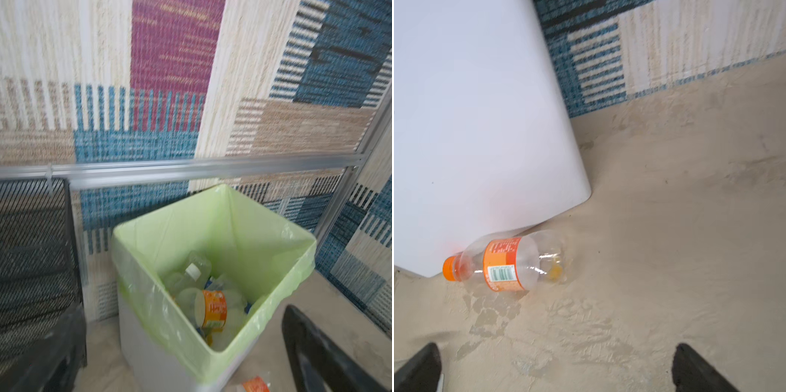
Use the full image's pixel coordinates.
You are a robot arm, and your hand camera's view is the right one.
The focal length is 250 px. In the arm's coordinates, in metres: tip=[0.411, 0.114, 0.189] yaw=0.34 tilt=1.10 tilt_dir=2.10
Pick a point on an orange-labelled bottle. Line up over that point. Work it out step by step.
Orange-labelled bottle: at (509, 264)
Going straight down, the gripper lands at: (620, 387)
Gap right in the image ≈ -0.089 m
Gap up in the image ≈ 0.099 m
Image right, in the arm's axes = (cos(yaw), sin(yaw)) = (cos(0.34), sin(0.34)) = (0.943, 0.333)
Image up, in the arm's axes = (-sin(yaw), cos(yaw)) = (-0.333, 0.943)
Move = gap right * image right + gap up * image up = -0.089 * (0.943, 0.333) + 0.099 * (-0.333, 0.943) = (-0.117, 0.064) m
Goal = tip + move = (0.411, 0.114) + (-0.117, 0.064) = (0.294, 0.178) m
Distance to move = sqrt((-0.117)^2 + 0.064^2) = 0.133 m
Lined up before moving (within 0.02 m)? 0.133 >= 0.02, so no
